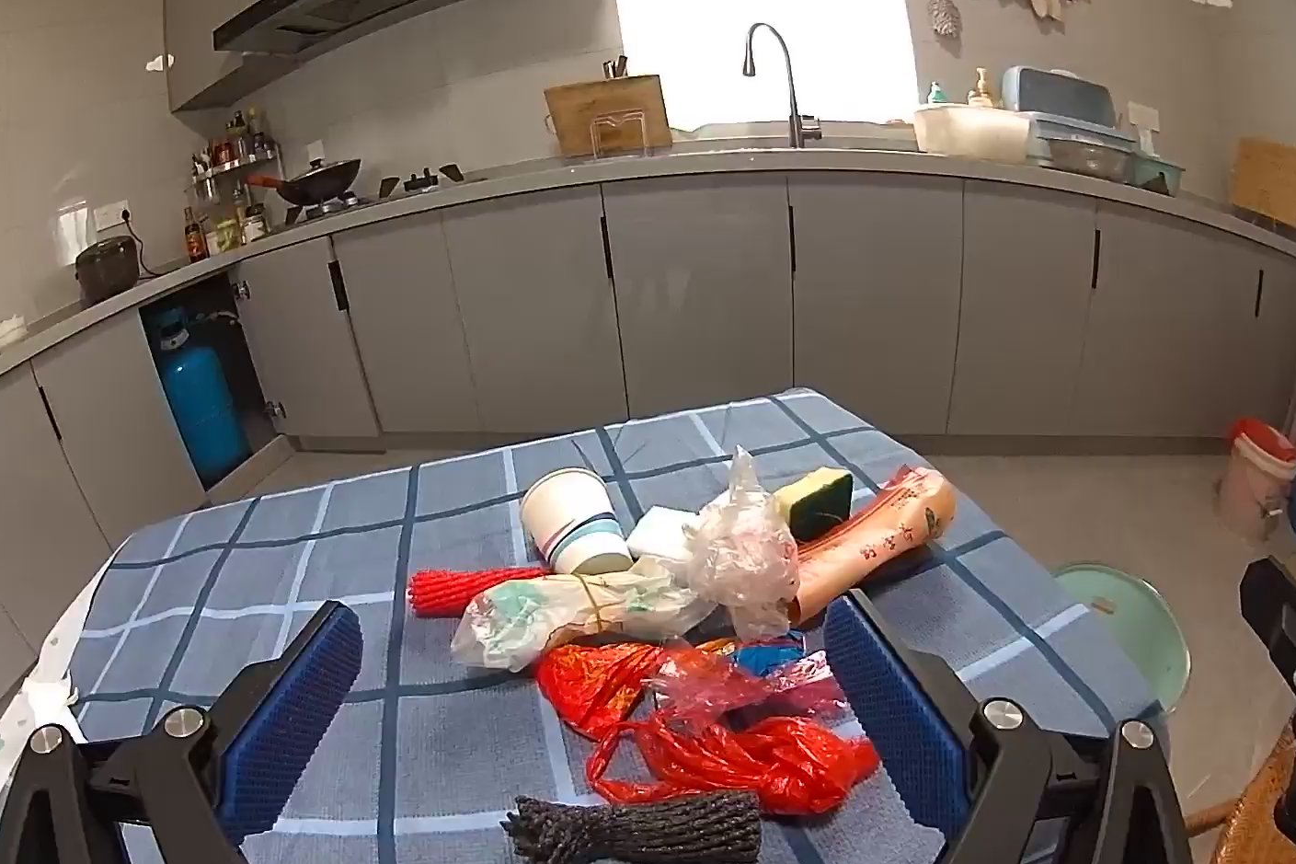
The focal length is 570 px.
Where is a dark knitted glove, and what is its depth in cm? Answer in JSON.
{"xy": [713, 832], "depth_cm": 20.1}
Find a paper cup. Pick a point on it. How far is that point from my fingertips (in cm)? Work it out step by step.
Where the fingertips would meet: at (585, 589), depth: about 13.1 cm
Paper cup: at (570, 520), depth: about 39.8 cm
Ahead = object depth - fingertip depth = 39.8 - 13.1 = 26.7 cm
Right of the fingertips: about -1.1 cm
Down from the fingertips: about 2.1 cm
Straight-line distance = sqrt(ahead^2 + right^2 + down^2) = sqrt(26.7^2 + (-1.1)^2 + 2.1^2) = 26.8 cm
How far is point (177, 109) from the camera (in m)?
1.563
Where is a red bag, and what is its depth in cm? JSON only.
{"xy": [590, 686], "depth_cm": 29.8}
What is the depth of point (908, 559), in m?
0.378
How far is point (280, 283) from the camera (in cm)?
156.9
